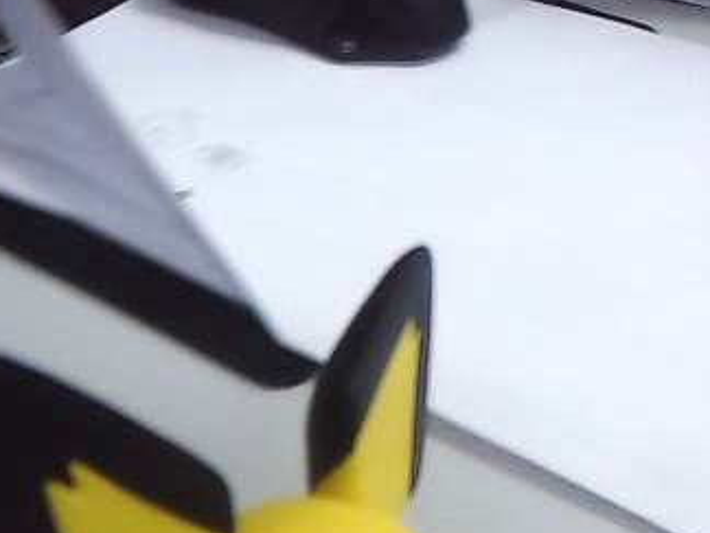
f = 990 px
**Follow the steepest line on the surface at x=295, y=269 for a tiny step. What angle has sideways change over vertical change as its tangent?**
88°

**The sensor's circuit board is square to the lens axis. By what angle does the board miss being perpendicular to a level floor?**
37°

